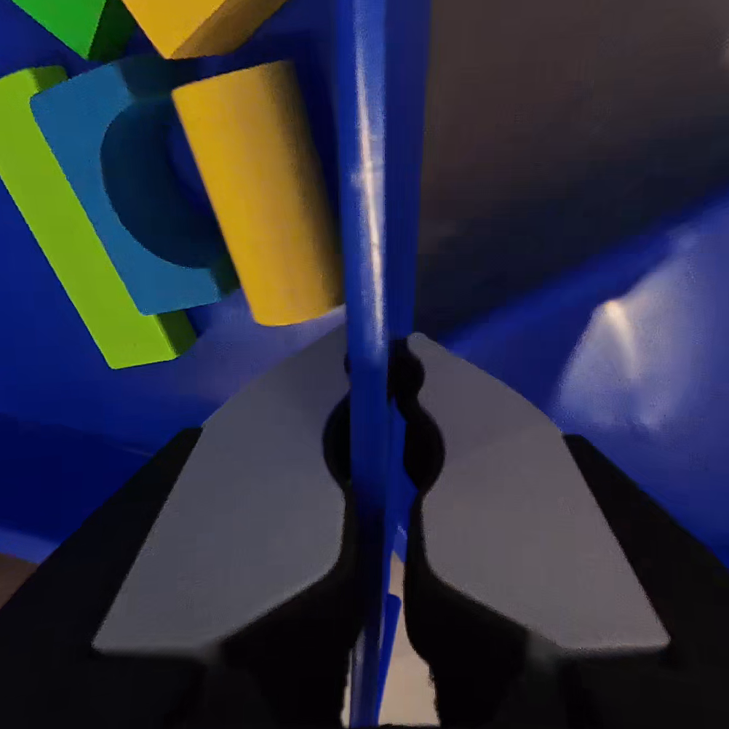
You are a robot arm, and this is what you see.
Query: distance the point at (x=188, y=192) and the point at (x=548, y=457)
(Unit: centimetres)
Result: Looks like 13 cm.
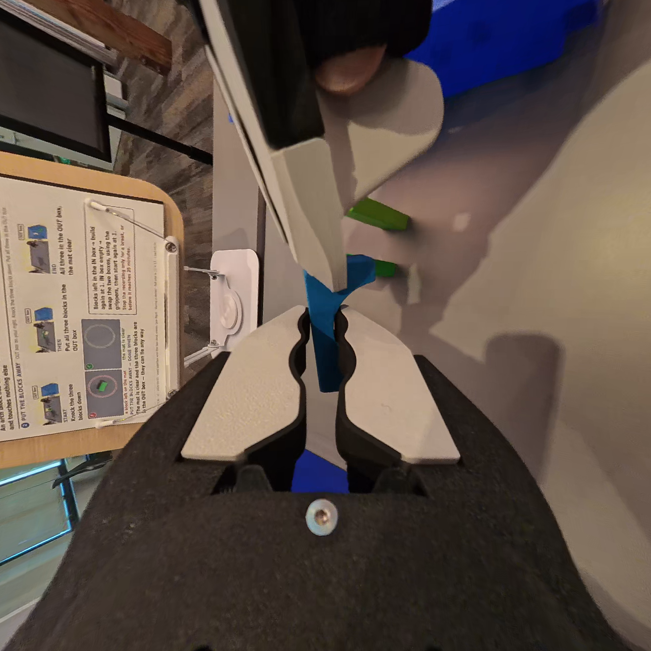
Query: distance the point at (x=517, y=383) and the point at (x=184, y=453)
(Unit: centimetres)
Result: Looks like 25 cm.
